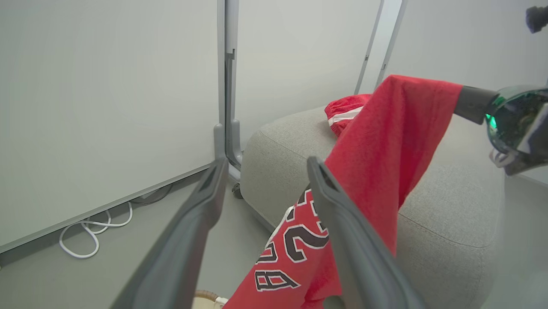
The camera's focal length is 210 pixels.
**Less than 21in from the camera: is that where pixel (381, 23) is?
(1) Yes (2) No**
(2) No

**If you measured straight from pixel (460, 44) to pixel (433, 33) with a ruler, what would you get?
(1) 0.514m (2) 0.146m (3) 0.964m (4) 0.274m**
(2) 0.146m

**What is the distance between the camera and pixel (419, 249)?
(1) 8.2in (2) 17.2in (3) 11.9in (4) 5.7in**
(3) 11.9in

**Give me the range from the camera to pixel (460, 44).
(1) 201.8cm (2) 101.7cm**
(2) 101.7cm

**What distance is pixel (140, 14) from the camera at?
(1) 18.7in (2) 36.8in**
(1) 18.7in

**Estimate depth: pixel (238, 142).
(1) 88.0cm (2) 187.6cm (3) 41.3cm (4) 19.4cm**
(1) 88.0cm

